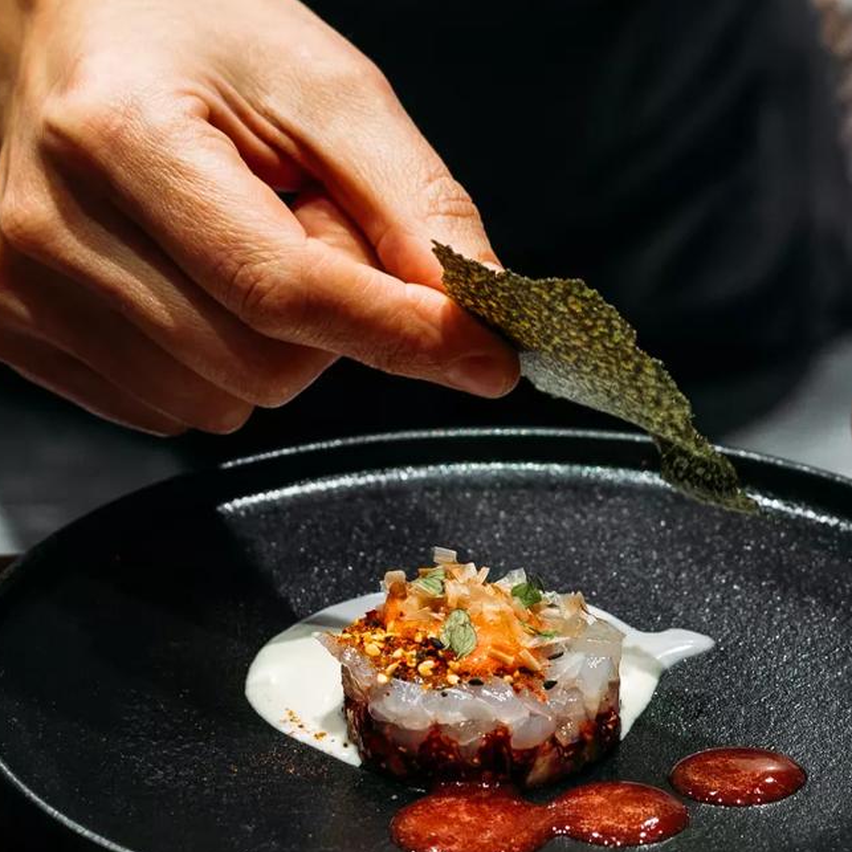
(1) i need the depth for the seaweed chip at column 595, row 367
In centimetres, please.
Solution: Its depth is about 89.5 centimetres.
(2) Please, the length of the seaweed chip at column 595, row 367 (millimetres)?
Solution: Around 98 millimetres, longest side.
